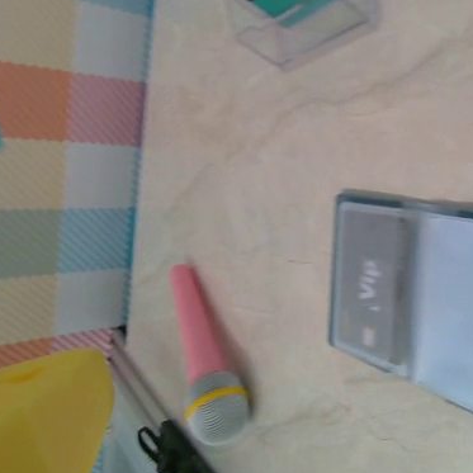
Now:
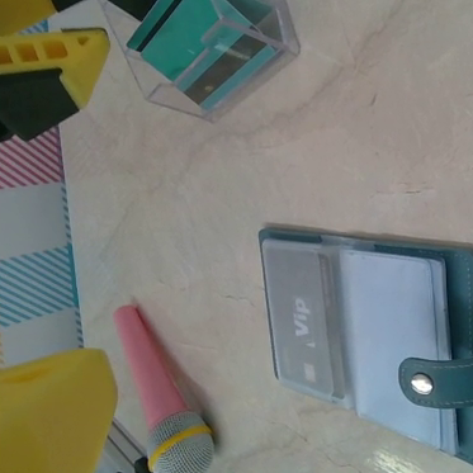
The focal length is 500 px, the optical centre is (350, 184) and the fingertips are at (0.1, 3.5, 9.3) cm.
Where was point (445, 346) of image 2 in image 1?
out of view
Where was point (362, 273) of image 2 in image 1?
[443, 236]
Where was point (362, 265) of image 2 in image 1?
[444, 229]
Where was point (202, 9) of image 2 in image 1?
out of view
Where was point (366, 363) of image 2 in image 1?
[432, 328]
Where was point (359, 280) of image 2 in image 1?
[439, 244]
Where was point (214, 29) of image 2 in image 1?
out of view
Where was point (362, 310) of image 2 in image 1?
[437, 274]
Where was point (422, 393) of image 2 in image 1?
out of view
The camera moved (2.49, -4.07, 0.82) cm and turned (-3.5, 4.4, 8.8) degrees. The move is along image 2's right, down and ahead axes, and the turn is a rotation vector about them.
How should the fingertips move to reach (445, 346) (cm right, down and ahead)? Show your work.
Match in image 1: out of view, so can't triangulate
Depth ≈ 22.6 cm
Right of the camera = (x - centre x) * depth / focal length = (445 - 350) * 22.6 / 500 = 4.3 cm
Down from the camera = (y - centre y) * depth / focal length = (346 - 184) * 22.6 / 500 = 7.3 cm
From the fingertips = (right, down, depth) - fingertips = (4.3, 7.3, 22.6) - (0.1, 3.5, 9.3) = (4.2, 3.8, 13.3) cm
Between the fingers? no
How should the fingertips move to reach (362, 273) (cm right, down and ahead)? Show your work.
Match in image 1: (443, 236)
Lens distortion: small
With the camera's turn undone = (443, 236) rotated by (3.5, -4.4, -8.8) degrees = (408, 193)
Disparity in y = 193 - 273 = -80 px
Pixels from centre = 193 - 184 = 9 px
Depth = (focal length * move down - pixels from centre * move ahead) / disparity = (500 * (-4.07) - 9 * 0.82) / (-80) = (-2035 - 7.38) / (-80) = -2042.38 / (-80) = 25.5 cm
Right of the camera = (x - centre x) * depth / focal length = (362 - 350) * 25.5 / 500 = 0.6 cm
Down from the camera = (y - centre y) * depth / focal length = (273 - 184) * 25.5 / 500 = 4.5 cm
From the fingertips = (right, down, depth) - fingertips = (0.6, 4.5, 25.5) - (0.1, 3.5, 9.3) = (0.5, 1.0, 16.2) cm
Between the fingers? no
